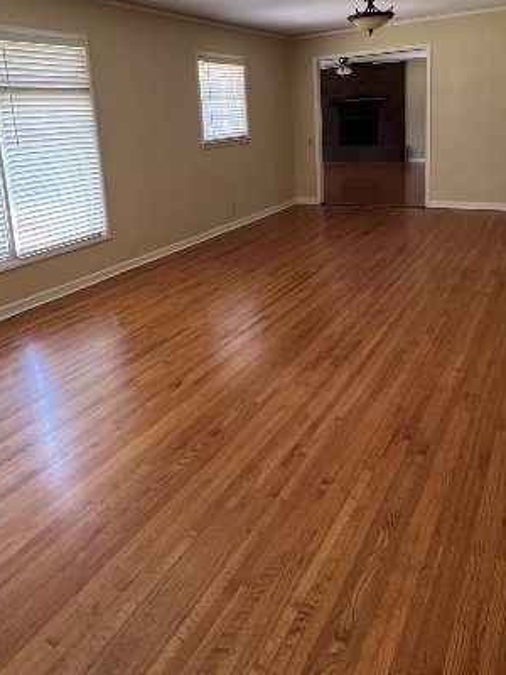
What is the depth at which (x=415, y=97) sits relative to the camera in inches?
428

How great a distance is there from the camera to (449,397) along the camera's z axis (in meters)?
2.75

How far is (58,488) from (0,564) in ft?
1.24

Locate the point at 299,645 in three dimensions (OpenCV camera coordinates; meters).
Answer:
(0.13, 0.82, 1.66)

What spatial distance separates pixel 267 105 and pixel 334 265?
131 inches

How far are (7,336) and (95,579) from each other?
2465 millimetres

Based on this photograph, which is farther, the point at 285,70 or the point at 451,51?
the point at 285,70

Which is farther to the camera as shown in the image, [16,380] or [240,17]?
[240,17]

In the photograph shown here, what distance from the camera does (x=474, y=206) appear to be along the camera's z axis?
6.67 m

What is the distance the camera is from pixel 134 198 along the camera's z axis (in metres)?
5.08

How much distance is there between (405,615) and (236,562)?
1.79 feet

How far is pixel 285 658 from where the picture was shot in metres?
1.63

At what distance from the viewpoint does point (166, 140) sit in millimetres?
5306

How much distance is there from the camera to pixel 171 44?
5.06 metres

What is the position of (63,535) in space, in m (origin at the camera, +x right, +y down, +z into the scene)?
(-0.70, 0.69, 2.09)

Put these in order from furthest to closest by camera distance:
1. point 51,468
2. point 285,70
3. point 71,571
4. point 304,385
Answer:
point 285,70
point 304,385
point 51,468
point 71,571

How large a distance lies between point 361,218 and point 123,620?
584cm

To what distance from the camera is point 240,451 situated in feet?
8.11

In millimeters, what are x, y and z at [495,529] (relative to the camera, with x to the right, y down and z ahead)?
(847, 630, 1989)

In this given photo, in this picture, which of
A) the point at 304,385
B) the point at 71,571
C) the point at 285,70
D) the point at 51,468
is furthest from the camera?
the point at 285,70

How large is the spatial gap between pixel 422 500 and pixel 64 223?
3.65 m

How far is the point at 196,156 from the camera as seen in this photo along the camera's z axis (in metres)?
5.79

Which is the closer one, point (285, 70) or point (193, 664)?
point (193, 664)
